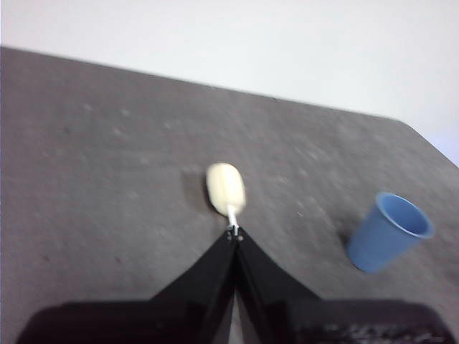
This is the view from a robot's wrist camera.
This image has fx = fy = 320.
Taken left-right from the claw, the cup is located 20 cm to the right.
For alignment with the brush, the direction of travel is left.
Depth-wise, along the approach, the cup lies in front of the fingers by 27 cm.
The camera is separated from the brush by 44 cm.
